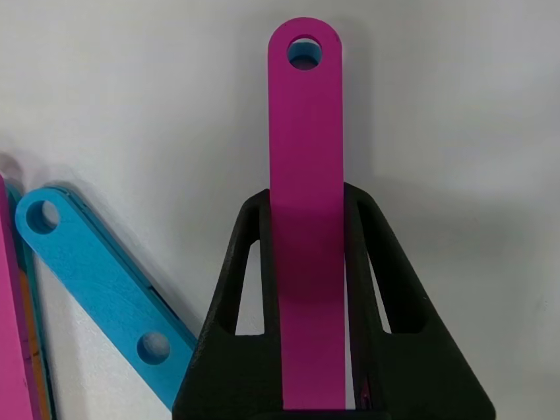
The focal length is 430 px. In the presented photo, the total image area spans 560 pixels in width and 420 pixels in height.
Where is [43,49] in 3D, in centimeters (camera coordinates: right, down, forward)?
(-7.2, -4.9, 13.1)

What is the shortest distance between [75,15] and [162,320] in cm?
9.6

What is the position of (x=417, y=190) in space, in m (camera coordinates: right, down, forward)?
(0.040, -0.005, 0.125)

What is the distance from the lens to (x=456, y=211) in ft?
0.409

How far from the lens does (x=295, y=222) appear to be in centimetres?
11.3

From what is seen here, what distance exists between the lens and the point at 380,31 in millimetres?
125

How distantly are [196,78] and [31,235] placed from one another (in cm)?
6.7

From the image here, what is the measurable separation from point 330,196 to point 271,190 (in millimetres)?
15

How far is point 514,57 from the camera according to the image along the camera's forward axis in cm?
12.3

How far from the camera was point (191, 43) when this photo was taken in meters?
0.128

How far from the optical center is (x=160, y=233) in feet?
0.425

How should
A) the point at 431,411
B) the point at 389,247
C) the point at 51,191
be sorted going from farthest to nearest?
the point at 51,191 → the point at 389,247 → the point at 431,411

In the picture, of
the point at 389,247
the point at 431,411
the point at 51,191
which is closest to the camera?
the point at 431,411

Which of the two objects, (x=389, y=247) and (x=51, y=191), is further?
(x=51, y=191)

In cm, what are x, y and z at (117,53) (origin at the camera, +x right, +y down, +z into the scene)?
(-4.9, -4.7, 12.9)

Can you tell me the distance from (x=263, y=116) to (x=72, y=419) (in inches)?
4.41

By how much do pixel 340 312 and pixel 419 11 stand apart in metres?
0.088

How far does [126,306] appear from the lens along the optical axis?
0.406ft

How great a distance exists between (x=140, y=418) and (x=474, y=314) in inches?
4.18

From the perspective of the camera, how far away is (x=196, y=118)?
0.128 meters

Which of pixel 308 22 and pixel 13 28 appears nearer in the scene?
pixel 308 22

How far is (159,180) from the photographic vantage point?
0.129 metres
